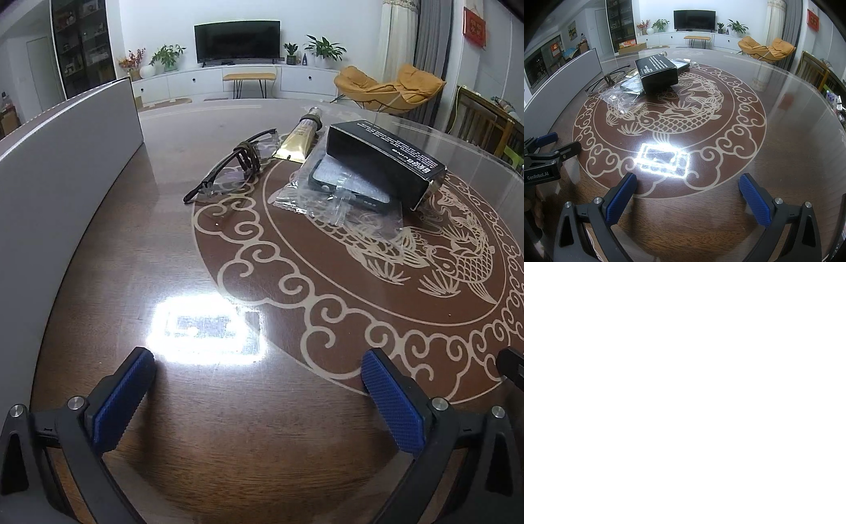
Between the spot at (642,42) and the black carton seen at (657,74), the one that comes first in depth is the black carton seen at (657,74).
Along the camera's viewing axis, the spot at (768,74) is 294 millimetres out.
The camera's distance to the spot at (737,37) is greater than its distance to the spot at (763,55) by 534 millimetres.
A string stretched from the black carton seen at (657,74) to the spot at (727,166) would measure 165 millimetres.
Weighing the spot at (669,34) against the spot at (727,166) for camera distance, the nearer is the spot at (727,166).
